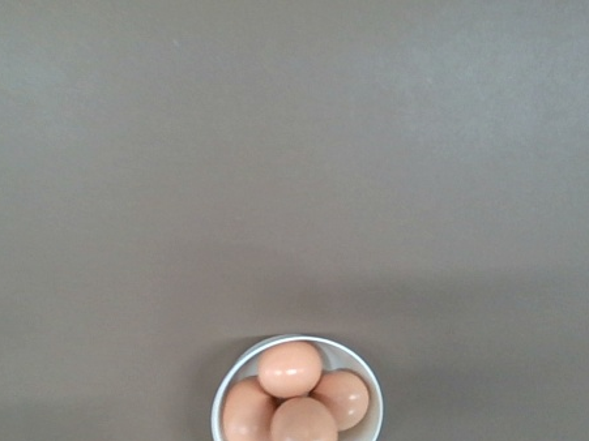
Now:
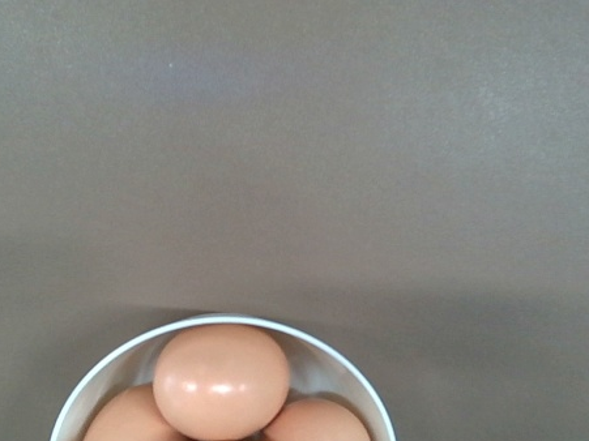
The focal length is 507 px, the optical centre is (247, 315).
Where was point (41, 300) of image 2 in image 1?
[185, 343]
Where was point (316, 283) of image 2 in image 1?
[326, 312]
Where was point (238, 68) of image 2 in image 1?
[272, 214]
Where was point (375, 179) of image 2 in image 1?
[348, 255]
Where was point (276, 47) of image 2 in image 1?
[289, 201]
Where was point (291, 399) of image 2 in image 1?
[324, 373]
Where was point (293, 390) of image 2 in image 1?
[324, 369]
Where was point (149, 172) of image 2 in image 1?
[234, 271]
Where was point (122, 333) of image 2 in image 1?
[228, 354]
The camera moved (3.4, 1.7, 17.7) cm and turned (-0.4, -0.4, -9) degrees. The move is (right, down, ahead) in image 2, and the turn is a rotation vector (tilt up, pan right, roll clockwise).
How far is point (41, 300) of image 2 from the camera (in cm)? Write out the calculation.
In image 1: (185, 343)
Lens distortion: small
Corrected for the turn = (185, 343) rotated by (0.4, 0.4, 9) degrees = (185, 330)
Parallax in x = 185 - 41 = 144 px
Pixels from centre = 185 - 247 = -62 px
Depth = (focal length * move right - pixels from centre * move ahead) / parallax = (507 * 3.4 - (-62) * 17.7) / 144 = (1723.8 - (-1097.4)) / 144 = 2821.2 / 144 = 19.6 cm
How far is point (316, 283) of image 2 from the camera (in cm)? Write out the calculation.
In image 1: (326, 312)
Lens distortion: small
Corrected for the turn = (326, 312) rotated by (0.4, 0.4, 9) degrees = (329, 321)
Parallax in y = 321 - 283 = 38 px
Pixels from centre = 321 - 315 = 6 px
Depth = (focal length * move down - pixels from centre * move ahead) / parallax = (507 * 1.7 - 6 * 17.7) / 38 = (861.9 - 106.2) / 38 = 755.7 / 38 = 19.9 cm
